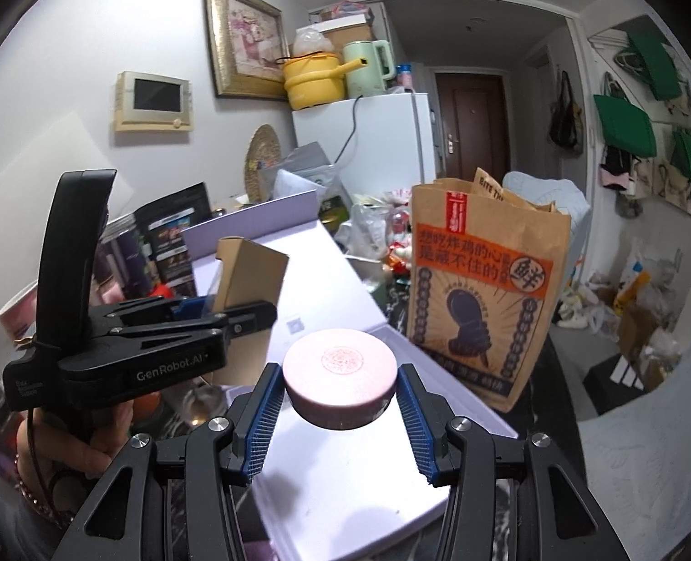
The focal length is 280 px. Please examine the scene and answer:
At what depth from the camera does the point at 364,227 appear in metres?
0.501

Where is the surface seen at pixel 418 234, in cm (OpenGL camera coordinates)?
(7.2, 4.6, -26.7)

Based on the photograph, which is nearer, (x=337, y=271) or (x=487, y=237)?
(x=487, y=237)

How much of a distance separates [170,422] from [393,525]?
1.050 feet

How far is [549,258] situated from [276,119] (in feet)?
3.613

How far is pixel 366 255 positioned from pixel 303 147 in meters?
0.282

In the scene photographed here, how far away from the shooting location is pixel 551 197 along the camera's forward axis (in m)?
0.489

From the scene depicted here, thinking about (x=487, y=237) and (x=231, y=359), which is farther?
(x=487, y=237)

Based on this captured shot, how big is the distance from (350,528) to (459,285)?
10.07 inches

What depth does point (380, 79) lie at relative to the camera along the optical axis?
0.838 metres

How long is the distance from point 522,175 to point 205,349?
0.865 meters

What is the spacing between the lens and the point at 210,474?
0.169 ft

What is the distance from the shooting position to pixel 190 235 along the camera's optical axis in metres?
0.372

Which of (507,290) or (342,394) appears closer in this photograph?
(342,394)

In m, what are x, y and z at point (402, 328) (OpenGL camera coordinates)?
(0.091, -0.077, -0.439)

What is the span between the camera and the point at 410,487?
0.210 metres

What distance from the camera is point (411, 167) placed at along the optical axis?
925mm

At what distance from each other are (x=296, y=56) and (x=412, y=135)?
0.534 meters

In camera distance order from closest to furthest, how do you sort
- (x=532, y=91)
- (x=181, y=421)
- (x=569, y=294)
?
1. (x=181, y=421)
2. (x=569, y=294)
3. (x=532, y=91)

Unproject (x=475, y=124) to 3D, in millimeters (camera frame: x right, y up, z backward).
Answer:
(1699, 2058, -2983)

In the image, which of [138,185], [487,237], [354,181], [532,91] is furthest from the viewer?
[532,91]

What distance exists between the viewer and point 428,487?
0.206 meters

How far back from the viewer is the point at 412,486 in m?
0.210
